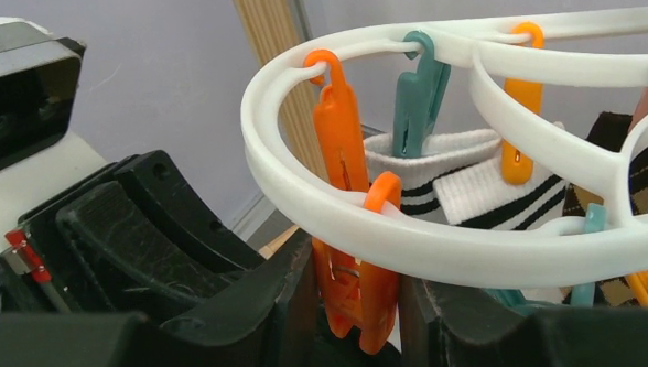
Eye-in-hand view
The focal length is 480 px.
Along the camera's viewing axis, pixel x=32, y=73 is 16 centimeters out.
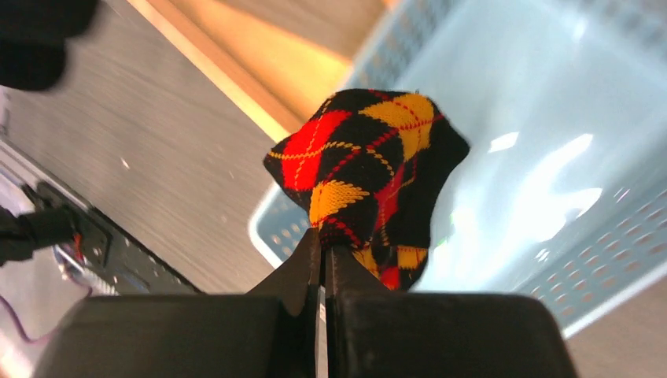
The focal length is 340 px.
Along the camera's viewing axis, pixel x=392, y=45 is 24 centimeters out.
